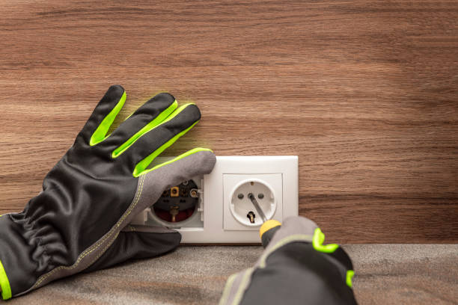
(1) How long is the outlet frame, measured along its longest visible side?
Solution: 6 inches
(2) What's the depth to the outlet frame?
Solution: 17 inches
